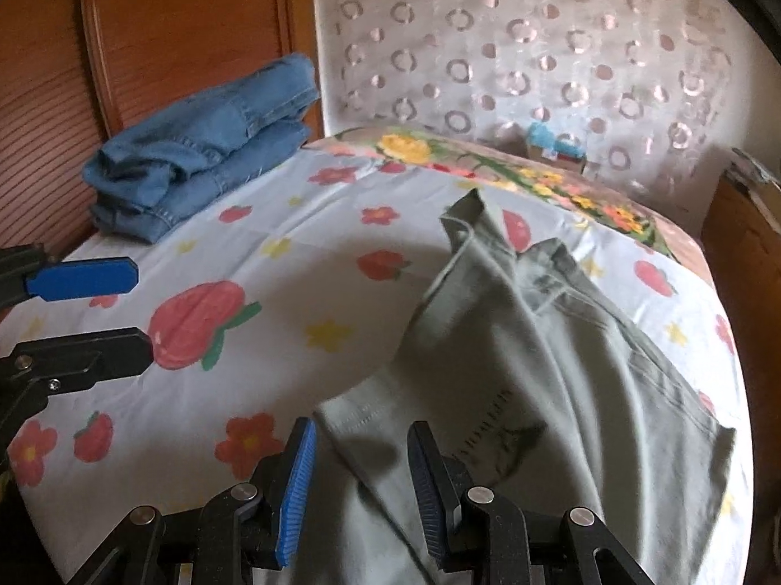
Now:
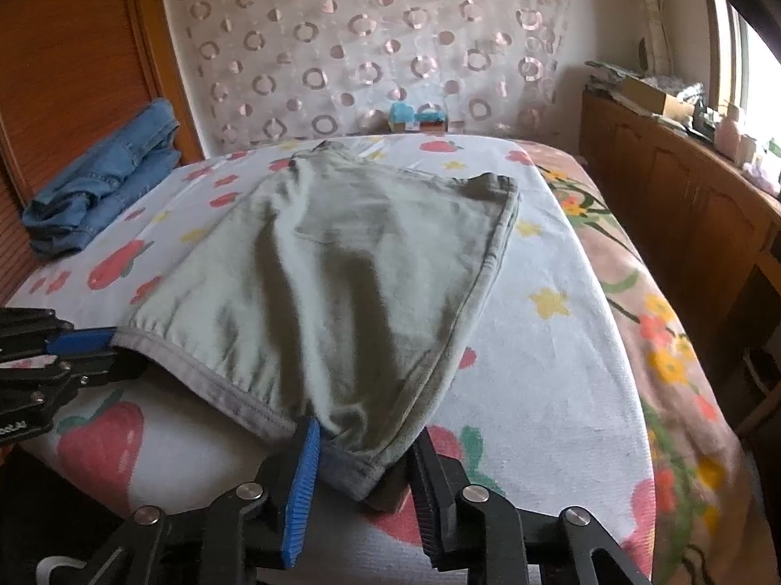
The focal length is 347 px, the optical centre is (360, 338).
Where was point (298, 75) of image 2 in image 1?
[442, 62]
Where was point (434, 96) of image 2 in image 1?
[577, 128]
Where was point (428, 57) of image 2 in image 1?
[581, 86]
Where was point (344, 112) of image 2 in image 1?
[481, 114]
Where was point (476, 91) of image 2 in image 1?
[621, 138]
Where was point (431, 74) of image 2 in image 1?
[581, 105]
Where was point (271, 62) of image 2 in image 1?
[417, 40]
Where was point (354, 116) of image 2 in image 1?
[491, 122]
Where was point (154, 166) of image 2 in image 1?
[276, 142]
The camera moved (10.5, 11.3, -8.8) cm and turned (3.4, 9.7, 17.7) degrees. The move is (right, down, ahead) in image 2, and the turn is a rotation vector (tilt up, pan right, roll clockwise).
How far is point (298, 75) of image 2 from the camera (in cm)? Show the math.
Same point in image 1: (442, 62)
Lens distortion: too large to triangulate
Depth by eye ≈ 157.6 cm
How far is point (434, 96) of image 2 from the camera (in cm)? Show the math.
Same point in image 1: (577, 128)
Lens distortion: too large to triangulate
Depth by eye ≈ 159.0 cm
